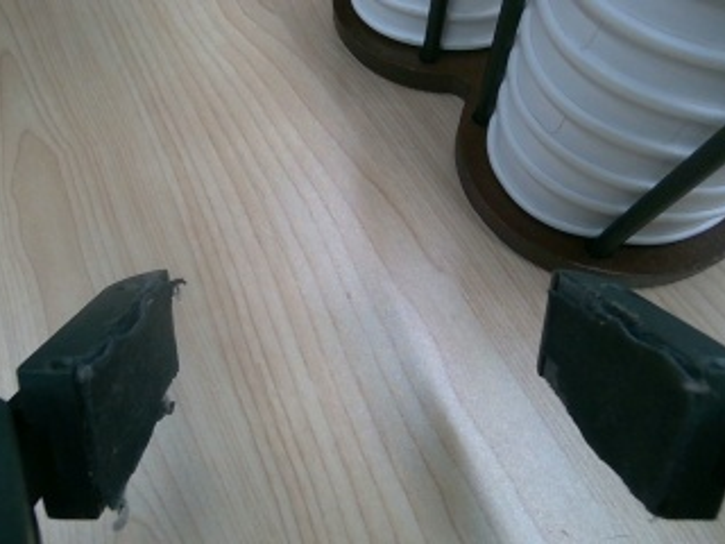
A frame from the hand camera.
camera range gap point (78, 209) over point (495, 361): 2.6 cm
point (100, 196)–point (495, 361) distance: 16.5 cm
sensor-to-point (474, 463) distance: 15.2 cm
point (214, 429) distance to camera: 15.6 cm
